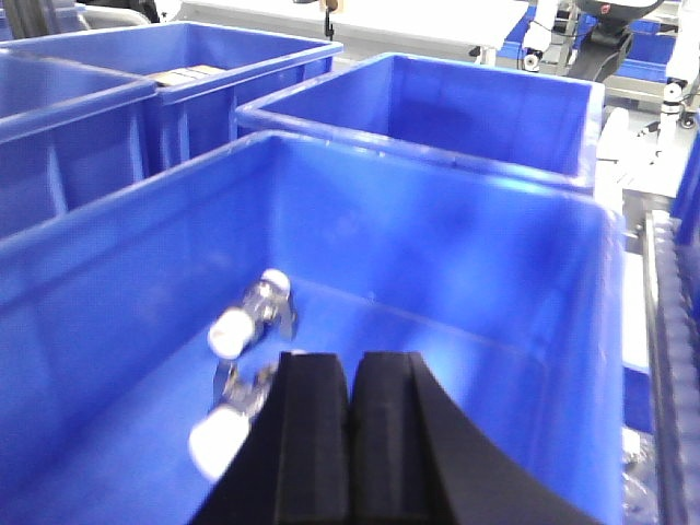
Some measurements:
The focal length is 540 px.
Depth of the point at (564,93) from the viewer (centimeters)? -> 82.6 cm
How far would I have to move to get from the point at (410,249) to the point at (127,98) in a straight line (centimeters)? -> 32.3 cm
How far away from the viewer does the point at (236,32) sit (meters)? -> 0.991 m
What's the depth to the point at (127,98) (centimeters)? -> 55.2 cm
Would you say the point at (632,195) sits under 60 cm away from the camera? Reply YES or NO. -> NO
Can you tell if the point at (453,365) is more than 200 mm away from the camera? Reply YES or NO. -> YES
